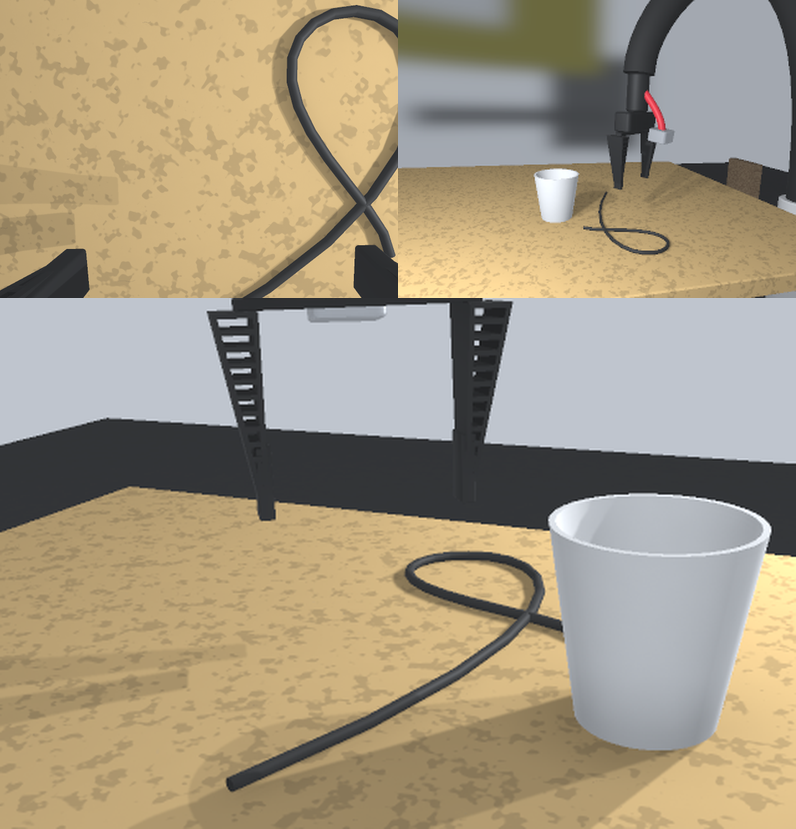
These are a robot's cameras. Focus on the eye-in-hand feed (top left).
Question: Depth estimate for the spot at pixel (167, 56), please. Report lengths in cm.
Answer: 16.1

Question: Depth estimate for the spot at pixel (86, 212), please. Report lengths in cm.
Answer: 18.3

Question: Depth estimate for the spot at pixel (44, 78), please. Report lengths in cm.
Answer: 17.2

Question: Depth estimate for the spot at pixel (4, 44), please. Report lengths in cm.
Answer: 17.2

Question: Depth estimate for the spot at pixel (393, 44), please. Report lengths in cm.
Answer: 14.5

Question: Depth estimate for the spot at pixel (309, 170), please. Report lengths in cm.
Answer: 16.1

